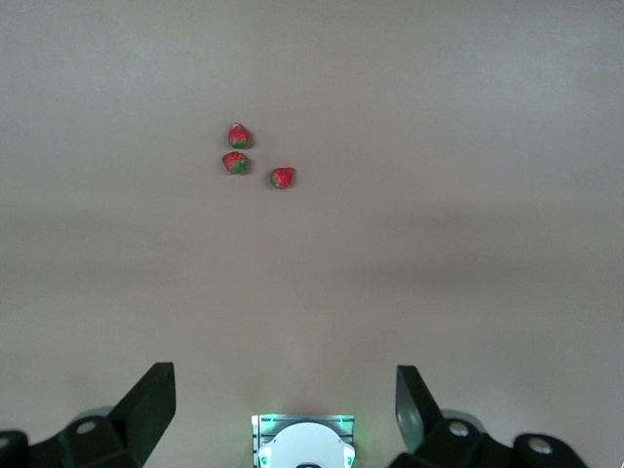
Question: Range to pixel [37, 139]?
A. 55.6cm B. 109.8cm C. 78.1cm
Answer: A

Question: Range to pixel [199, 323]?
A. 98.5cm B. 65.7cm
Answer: B

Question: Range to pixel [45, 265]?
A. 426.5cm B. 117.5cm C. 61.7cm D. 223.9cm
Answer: C

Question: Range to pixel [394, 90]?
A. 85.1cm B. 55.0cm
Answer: B

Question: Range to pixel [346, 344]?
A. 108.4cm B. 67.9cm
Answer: B

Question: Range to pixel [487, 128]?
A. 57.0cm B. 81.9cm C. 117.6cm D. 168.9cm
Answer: A

